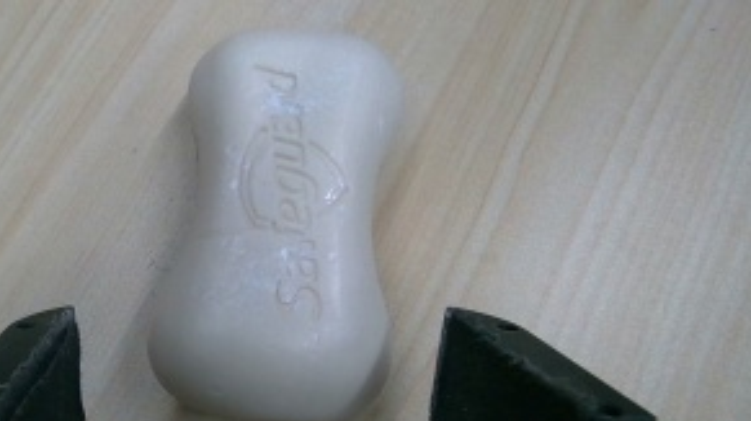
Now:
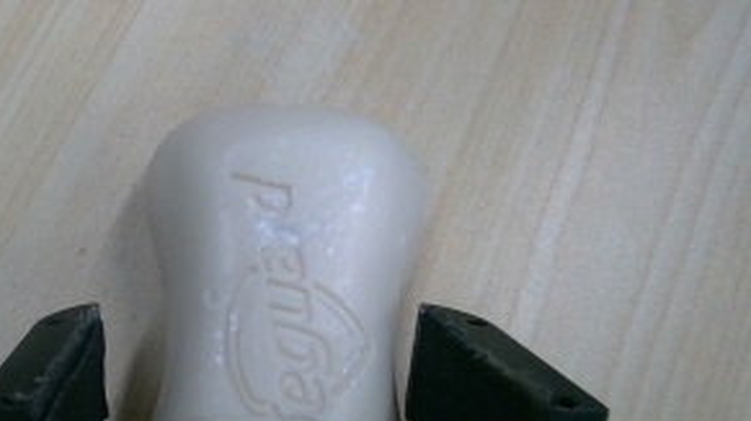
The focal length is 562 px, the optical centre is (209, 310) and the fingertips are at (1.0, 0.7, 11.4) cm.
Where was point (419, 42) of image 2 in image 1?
[416, 3]
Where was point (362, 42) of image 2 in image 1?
[369, 2]
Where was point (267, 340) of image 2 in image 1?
[271, 178]
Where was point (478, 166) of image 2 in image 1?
[459, 97]
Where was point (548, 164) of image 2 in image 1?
[517, 98]
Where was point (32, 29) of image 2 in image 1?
out of view
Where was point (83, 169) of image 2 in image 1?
[141, 91]
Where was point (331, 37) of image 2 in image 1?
out of view
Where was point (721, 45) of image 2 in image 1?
[665, 19]
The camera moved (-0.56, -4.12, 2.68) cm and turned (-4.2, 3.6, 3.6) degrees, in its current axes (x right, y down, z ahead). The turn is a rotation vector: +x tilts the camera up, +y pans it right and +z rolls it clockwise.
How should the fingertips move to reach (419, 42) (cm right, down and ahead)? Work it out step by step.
Same point in image 1: (416, 3)
Lens distortion: small
Without the rotation = (416, 3) rotated by (4.2, -3.6, -3.6) degrees = (364, -58)
Shift in y = -58 - 42 = -100 px
Pixels from centre = -58 - 310 = -368 px
Depth = (focal length * move down - pixels from centre * move ahead) / shift = (562 * (-4.12) - (-368) * 2.68) / (-100) = (-2315.44 - (-986.24)) / (-100) = -1329.2 / (-100) = 13.3 cm
Right of the camera = (x - centre x) * depth / focal length = (419 - 209) * 13.3 / 562 = 5.0 cm
Down from the camera = (y - centre y) * depth / focal length = (42 - 310) * 13.3 / 562 = -6.3 cm
From the fingertips = (right, down, depth) - fingertips = (5.0, -6.3, 13.3) - (1.0, 0.7, 11.4) = (4.0, -7.0, 1.9) cm
Is that point where the fingertips would close? no
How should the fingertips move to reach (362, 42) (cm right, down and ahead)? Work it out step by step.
Same point in image 1: (369, 2)
Lens distortion: small
Without the rotation = (369, 2) rotated by (4.2, -3.6, -3.6) degrees = (316, -57)
Shift in y = -57 - 42 = -99 px
Pixels from centre = -57 - 310 = -367 px
Depth = (focal length * move down - pixels from centre * move ahead) / shift = (562 * (-4.12) - (-367) * 2.68) / (-99) = (-2315.44 - (-983.56)) / (-99) = -1331.88 / (-99) = 13.5 cm
Right of the camera = (x - centre x) * depth / focal length = (362 - 209) * 13.5 / 562 = 3.7 cm
Down from the camera = (y - centre y) * depth / focal length = (42 - 310) * 13.5 / 562 = -6.4 cm
From the fingertips = (right, down, depth) - fingertips = (3.7, -6.4, 13.5) - (1.0, 0.7, 11.4) = (2.7, -7.1, 2.1) cm
Is that point where the fingertips would close? no
